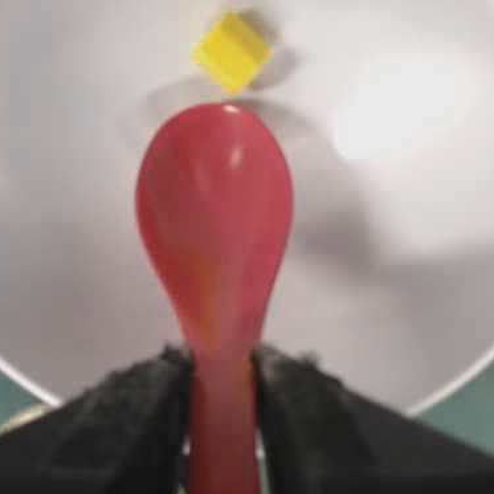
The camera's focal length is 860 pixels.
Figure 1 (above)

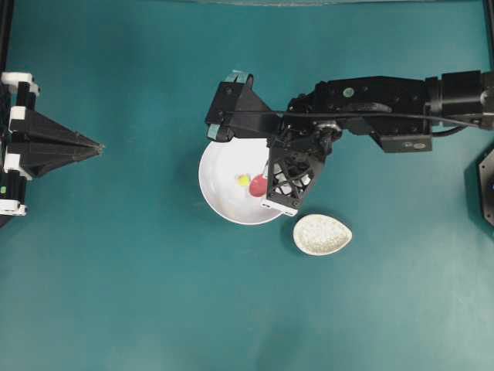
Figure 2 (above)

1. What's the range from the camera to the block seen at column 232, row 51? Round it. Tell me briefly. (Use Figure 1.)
Somewhere near 22 centimetres.
